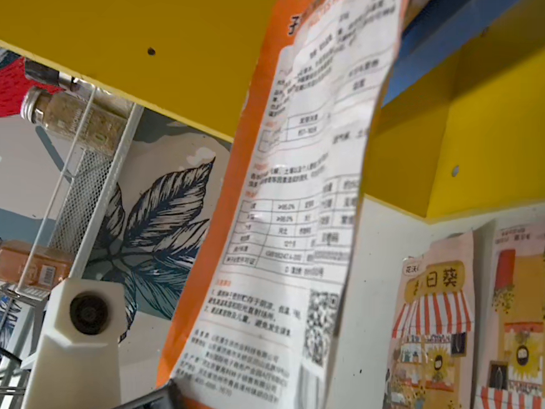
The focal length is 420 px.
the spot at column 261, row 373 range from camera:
12.3 centimeters
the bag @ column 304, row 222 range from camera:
12.1 centimeters
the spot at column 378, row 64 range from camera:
11.1 centimeters
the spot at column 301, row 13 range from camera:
18.1 centimeters
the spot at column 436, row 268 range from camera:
33.0 centimeters
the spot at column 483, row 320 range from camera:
27.5 centimeters
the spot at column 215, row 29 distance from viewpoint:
34.8 centimeters
